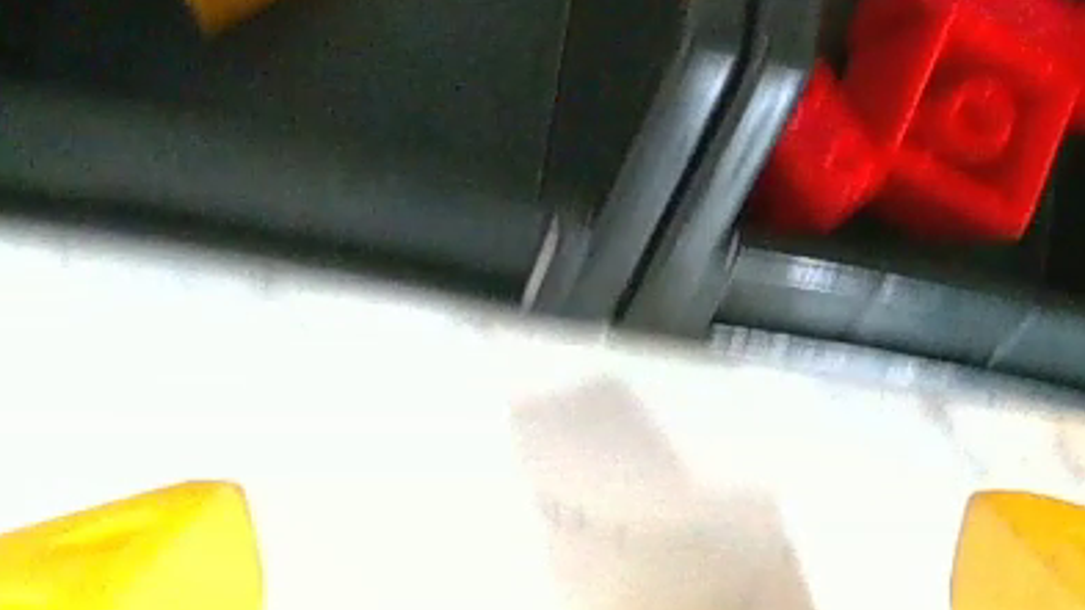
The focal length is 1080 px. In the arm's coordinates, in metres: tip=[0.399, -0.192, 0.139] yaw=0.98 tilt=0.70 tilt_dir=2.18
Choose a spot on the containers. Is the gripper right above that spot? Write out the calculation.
Containers: pixel (669, 144)
Spot straight below the gripper: (424, 433)
Gap right in the image ≈ 0.025 m
Gap up in the image ≈ 0.047 m
Image right, in the arm's axes = (cos(yaw), sin(yaw)) = (cos(0.98), sin(0.98)) = (0.557, 0.830)
Image up, in the arm's axes = (-sin(yaw), cos(yaw)) = (-0.830, 0.557)
Move = gap right * image right + gap up * image up = 0.025 * (0.557, 0.830) + 0.047 * (-0.830, 0.557) = (-0.025, 0.047) m
Goal = tip + move = (0.399, -0.192) + (-0.025, 0.047) = (0.374, -0.145) m
Distance to move = sqrt((-0.025)^2 + 0.047^2) = 0.053 m
Lined up (within 0.02 m)? 0.053 >= 0.02, so no
